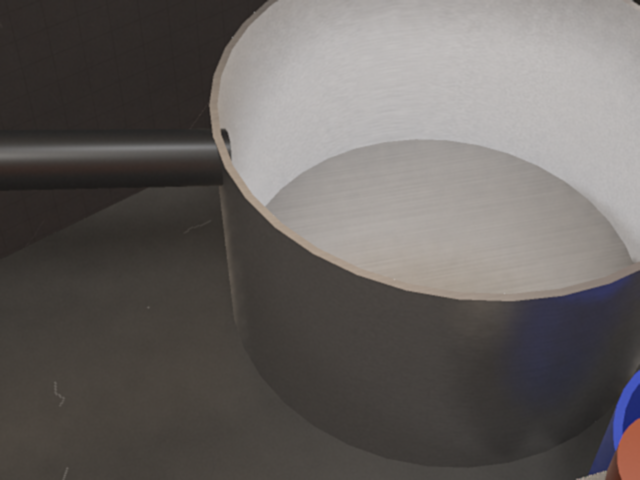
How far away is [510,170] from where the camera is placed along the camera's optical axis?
1.810ft

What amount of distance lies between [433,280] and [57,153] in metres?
0.20

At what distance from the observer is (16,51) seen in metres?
0.76

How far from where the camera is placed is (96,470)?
44.0 cm

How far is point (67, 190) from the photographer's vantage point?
0.87 meters

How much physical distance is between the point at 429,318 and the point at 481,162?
0.674 ft

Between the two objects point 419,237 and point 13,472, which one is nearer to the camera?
point 13,472

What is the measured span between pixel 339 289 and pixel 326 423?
95 millimetres

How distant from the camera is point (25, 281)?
50.4cm

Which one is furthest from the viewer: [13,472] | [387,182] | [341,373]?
[387,182]

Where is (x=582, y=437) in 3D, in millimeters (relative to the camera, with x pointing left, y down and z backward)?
(-110, 83, -454)

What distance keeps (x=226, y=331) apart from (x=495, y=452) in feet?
0.43

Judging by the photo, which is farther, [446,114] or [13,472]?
[446,114]

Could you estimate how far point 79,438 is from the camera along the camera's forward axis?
44.9 cm

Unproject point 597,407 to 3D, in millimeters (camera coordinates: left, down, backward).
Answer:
(-114, 69, -445)

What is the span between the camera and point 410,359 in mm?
387

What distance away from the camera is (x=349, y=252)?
1.685 ft

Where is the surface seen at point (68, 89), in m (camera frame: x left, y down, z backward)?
(0.188, -0.112, -0.807)

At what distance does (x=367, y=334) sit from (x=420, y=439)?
0.07 m

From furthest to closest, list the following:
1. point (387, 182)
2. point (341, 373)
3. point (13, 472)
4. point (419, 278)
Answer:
point (387, 182)
point (419, 278)
point (13, 472)
point (341, 373)

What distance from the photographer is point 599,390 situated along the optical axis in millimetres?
429

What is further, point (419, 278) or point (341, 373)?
point (419, 278)

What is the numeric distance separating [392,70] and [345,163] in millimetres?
55
